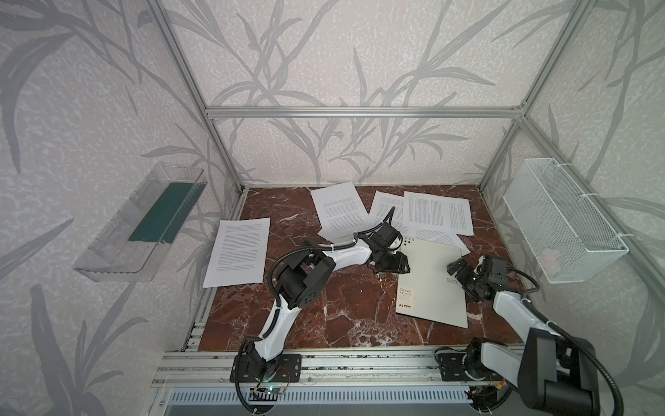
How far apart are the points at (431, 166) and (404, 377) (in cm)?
86.0
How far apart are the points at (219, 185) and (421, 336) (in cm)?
99.4
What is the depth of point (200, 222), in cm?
97.4
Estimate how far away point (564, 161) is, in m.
0.80
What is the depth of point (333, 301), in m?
0.89
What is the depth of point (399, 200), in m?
1.19
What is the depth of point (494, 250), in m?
1.02
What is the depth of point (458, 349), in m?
0.73
